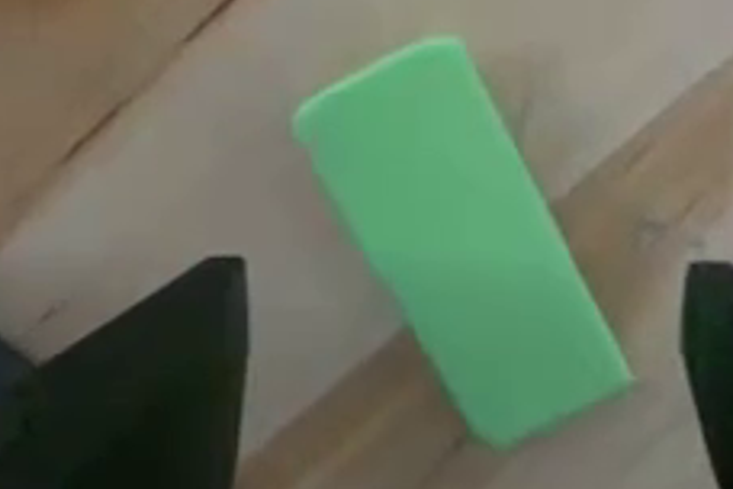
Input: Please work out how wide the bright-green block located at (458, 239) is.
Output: 2.3 centimeters.
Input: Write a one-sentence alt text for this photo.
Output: A green block with rounded corners lies at an angle on a wood-look surface between two dark gripper fingers.
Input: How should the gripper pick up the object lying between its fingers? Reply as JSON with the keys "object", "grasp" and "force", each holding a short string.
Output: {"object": "green block", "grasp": "rotate to line up with the block, then close the fingers on its two long sides near the middle", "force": "gentle but firm enough to stop it slipping"}
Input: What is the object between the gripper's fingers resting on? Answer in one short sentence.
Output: The green block is resting on a surface with a wood-plank look.
